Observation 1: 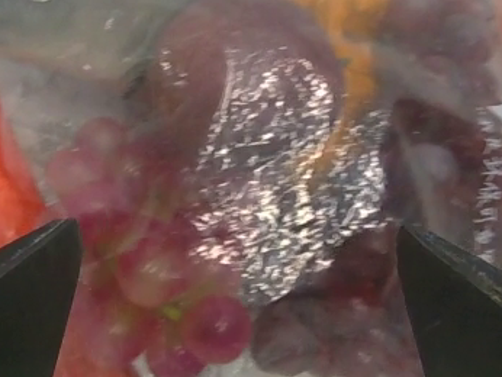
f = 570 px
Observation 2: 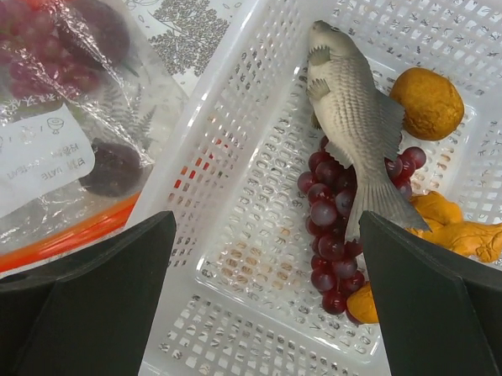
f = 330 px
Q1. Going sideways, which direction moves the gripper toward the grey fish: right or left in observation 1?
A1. Left.

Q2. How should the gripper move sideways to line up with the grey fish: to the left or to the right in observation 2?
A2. Right.

